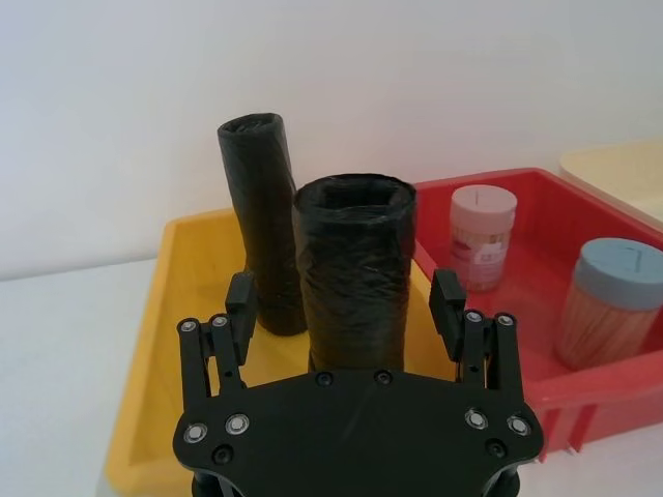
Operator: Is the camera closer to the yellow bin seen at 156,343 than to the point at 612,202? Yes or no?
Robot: yes
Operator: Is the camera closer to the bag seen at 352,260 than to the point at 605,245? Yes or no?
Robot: yes
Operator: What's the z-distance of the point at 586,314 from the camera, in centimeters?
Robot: 25.4
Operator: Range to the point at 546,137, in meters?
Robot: 0.473
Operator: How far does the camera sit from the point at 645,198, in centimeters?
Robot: 46.3
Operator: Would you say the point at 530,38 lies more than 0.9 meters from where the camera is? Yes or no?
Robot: no
